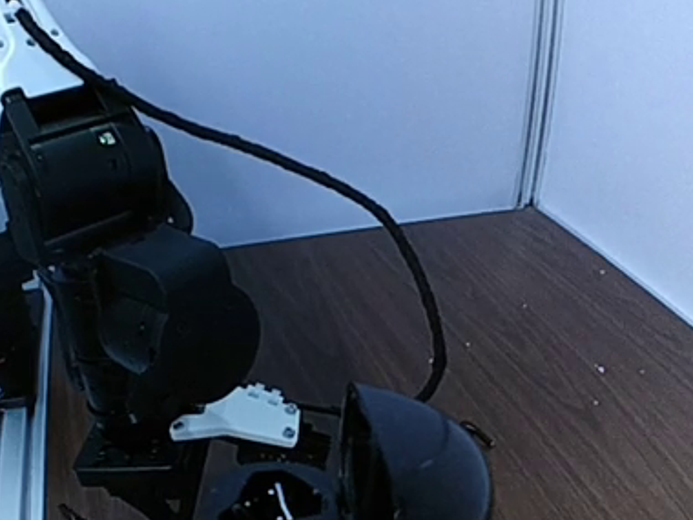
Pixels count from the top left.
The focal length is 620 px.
Operator: From where this photo was taken, how far away is the spot at (201, 6)? Measure in cm.
Robot: 68 centimeters.
Operator: Give me the range from the camera to the spot at (53, 124). Measure in cm.
Robot: 27 centimeters.
Operator: Distance from camera to the spot at (75, 176): does it exceed 10 centimeters?
Robot: Yes.
Operator: Quick one: depth of the spot at (584, 203)? Measure in cm.
Robot: 87 centimeters.
Operator: Would you say the spot at (604, 311) is behind the spot at (132, 395), depth-wise, from the camera's view?
Robot: Yes.
Operator: Give me the depth of the spot at (172, 39). Measure in cm.
Robot: 69 centimeters.
Operator: Estimate the true distance between the spot at (132, 395) and the spot at (604, 311). Measure in cm.
Robot: 57 centimeters.
Operator: how far apart the spot at (53, 124) and the spot at (172, 39)
Measure in cm.
Robot: 46 centimeters.
